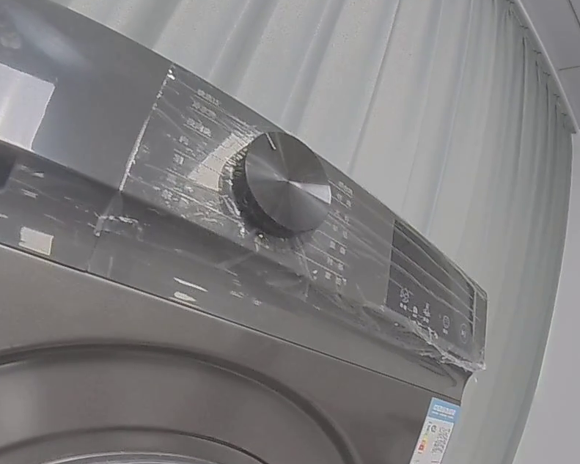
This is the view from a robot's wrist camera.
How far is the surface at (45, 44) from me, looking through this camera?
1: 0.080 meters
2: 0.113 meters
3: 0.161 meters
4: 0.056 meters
3
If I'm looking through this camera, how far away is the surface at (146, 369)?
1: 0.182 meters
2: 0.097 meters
1
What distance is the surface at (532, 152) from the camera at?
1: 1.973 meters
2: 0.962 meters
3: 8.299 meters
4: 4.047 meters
1
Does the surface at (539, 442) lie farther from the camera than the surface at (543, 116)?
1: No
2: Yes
1
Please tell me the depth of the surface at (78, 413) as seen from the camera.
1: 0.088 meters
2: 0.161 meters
2
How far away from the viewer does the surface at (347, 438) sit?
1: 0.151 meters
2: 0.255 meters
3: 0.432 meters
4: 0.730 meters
2
